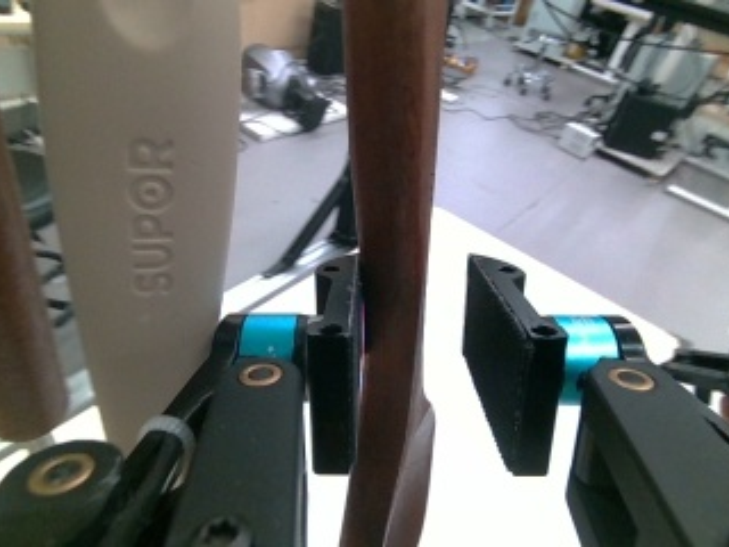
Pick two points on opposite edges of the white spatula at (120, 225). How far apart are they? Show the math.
Real size ≈ 2.2 cm
Opposite edges: (58, 225), (228, 225)
Size in pixels = 228 - 58 = 170 px
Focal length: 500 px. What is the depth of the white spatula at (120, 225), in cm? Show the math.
Depth = focal length × real size / size in pixels = 500 × 2.2 / 170 = 6.5 cm
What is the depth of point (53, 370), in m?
0.107
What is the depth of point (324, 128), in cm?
256.2
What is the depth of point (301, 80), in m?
2.475
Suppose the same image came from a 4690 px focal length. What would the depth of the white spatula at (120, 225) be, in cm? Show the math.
Depth = focal length × real size / size in pixels = 4690 × 2.2 / 170 = 60.7 cm
